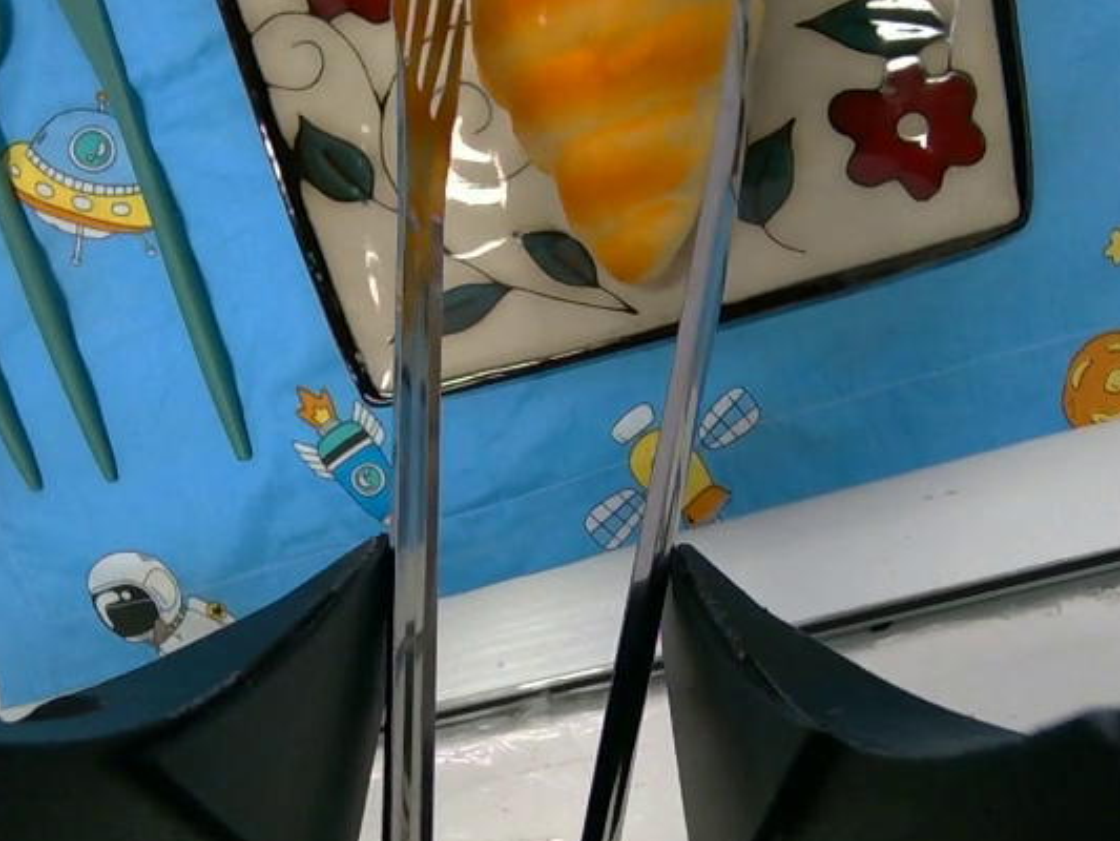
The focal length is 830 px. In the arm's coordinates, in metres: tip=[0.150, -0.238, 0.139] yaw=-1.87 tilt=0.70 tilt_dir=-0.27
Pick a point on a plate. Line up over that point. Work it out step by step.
Plate: at (887, 158)
Spot straight below the gripper: (555, 440)
Gap right in the image: about 0.098 m
Gap up in the image: about 0.089 m
Image right, in the arm's axes = (cos(yaw), sin(yaw)) = (cos(-1.87), sin(-1.87)) = (-0.295, -0.956)
Image up, in the arm's axes = (-sin(yaw), cos(yaw)) = (0.956, -0.295)
Move = gap right * image right + gap up * image up = 0.098 * (-0.295, -0.956) + 0.089 * (0.956, -0.295) = (0.056, -0.120) m
Goal = tip + move = (0.150, -0.238) + (0.056, -0.120) = (0.206, -0.358) m
Distance to move = sqrt(0.056^2 + (-0.120)^2) = 0.132 m
Lined up before moving (within 0.02 m)? 0.132 >= 0.02, so no
